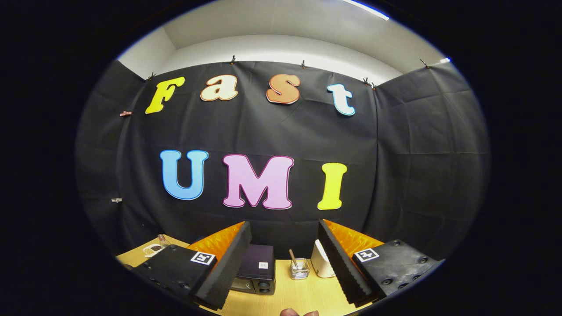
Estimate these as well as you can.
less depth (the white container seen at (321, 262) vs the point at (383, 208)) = the white container seen at (321, 262)
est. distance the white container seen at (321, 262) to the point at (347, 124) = 80 centimeters
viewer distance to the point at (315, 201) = 70 centimeters
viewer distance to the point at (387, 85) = 68 centimeters
